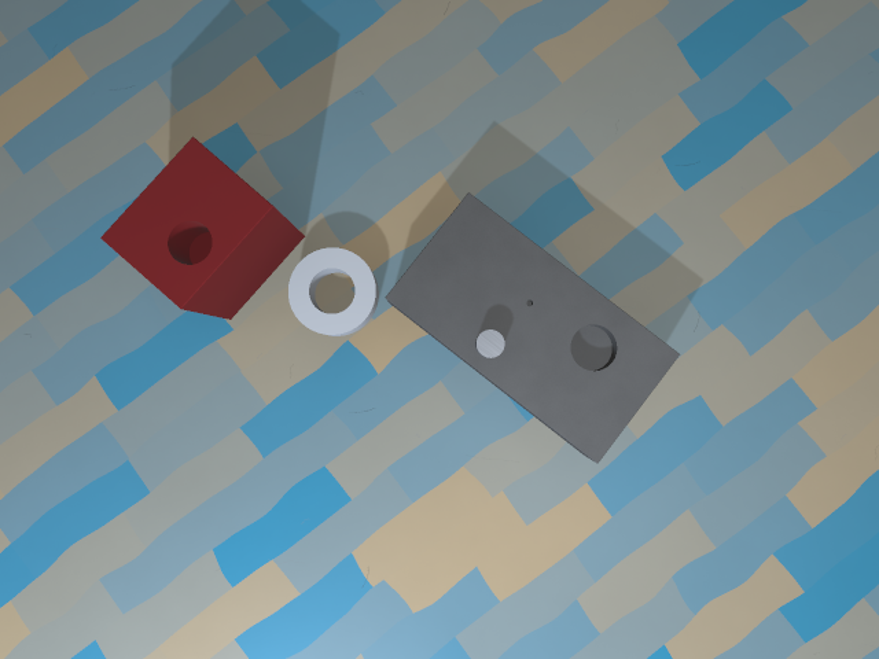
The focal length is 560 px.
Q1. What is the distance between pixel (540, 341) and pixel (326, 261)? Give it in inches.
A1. 6.2

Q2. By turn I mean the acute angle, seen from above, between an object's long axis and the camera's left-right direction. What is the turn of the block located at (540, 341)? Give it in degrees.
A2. 38

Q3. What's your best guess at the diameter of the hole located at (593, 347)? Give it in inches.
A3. 1.2

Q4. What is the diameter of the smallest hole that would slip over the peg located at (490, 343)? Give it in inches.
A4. 0.7

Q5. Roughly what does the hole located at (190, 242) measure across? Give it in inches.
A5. 1.0

